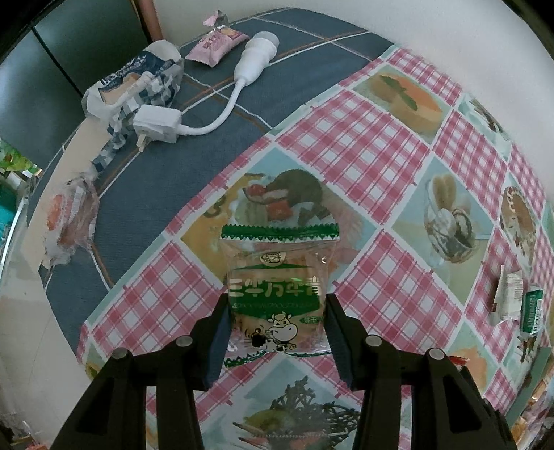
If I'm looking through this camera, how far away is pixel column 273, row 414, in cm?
12.4 cm
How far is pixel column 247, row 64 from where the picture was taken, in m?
0.208 m
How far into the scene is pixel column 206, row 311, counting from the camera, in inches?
6.0 in
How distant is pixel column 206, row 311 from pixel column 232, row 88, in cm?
23.8 cm
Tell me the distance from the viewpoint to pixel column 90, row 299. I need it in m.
0.149 m
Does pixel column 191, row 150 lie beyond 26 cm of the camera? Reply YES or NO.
NO
